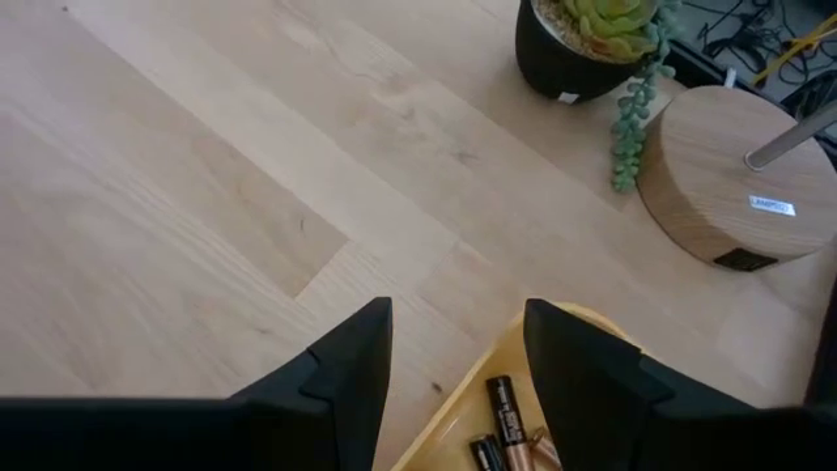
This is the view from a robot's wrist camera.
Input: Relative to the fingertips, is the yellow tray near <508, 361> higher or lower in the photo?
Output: lower
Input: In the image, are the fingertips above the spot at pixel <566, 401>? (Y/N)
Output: Y
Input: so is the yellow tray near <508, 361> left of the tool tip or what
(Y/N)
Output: N
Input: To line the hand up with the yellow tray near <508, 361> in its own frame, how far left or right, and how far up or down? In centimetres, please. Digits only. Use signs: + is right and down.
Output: [3.8, 9.0]
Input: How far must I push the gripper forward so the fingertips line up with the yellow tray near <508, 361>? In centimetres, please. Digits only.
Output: 9.9
